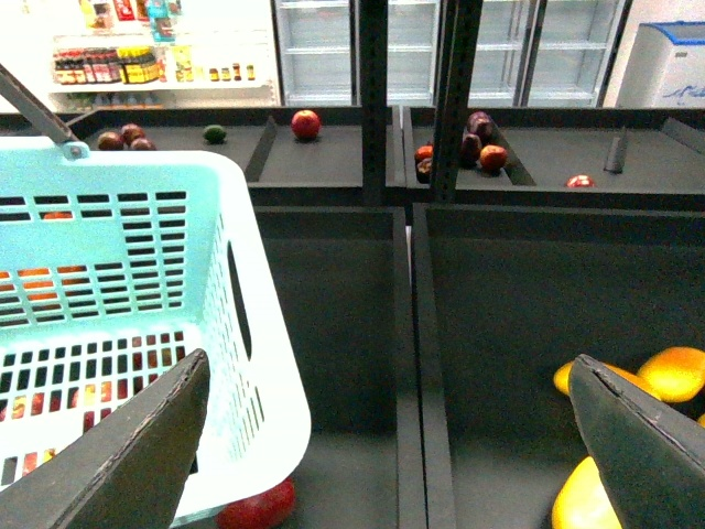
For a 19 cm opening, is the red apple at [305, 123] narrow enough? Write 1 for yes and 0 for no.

1

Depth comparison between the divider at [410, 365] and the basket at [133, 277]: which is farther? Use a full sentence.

Given the divider at [410, 365] and the basket at [133, 277], the farther one from the lens is the divider.

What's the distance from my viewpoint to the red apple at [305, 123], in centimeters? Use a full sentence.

The distance between the lens and the red apple at [305, 123] is 137.5 cm.

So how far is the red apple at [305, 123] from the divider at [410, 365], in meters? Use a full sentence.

distance from the red apple at [305, 123] to the divider at [410, 365] is roughly 1.030 m

